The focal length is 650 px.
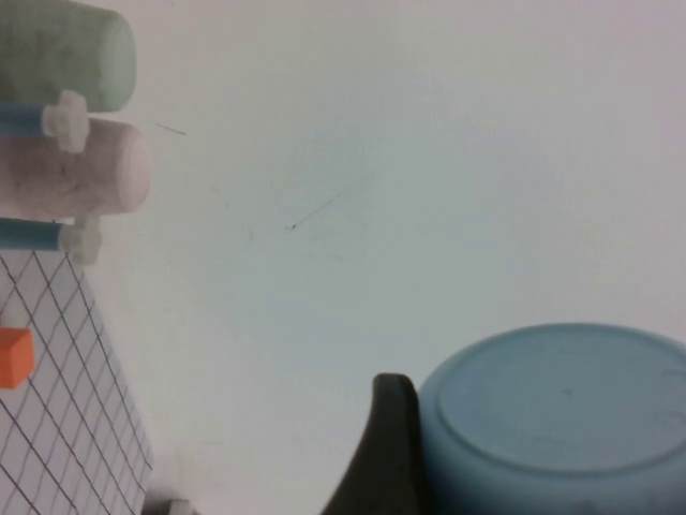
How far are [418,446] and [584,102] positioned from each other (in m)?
0.504

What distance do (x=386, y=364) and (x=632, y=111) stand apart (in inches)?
13.60

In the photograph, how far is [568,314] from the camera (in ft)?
2.167

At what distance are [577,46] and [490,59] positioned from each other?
0.219ft

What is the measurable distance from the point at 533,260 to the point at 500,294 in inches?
1.92

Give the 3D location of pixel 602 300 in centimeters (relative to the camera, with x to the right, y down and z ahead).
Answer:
(25.4, 3.7, 65.0)

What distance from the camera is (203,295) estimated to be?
0.675 metres

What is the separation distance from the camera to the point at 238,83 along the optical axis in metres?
0.536

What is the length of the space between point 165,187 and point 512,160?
12.34 inches

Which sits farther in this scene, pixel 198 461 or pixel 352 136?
pixel 198 461

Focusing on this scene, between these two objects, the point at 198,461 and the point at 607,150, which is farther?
the point at 198,461

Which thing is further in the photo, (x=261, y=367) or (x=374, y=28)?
(x=261, y=367)

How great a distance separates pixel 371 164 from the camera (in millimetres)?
579

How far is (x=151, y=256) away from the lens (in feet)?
2.138

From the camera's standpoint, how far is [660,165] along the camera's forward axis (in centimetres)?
56.7

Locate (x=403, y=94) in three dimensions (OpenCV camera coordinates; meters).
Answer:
(0.048, -0.140, 0.541)

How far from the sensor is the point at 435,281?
64.5cm

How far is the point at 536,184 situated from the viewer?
58.2cm

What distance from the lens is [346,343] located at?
696mm

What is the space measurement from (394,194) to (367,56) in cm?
12.9

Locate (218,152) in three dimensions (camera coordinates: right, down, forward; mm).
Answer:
(-113, -98, 578)
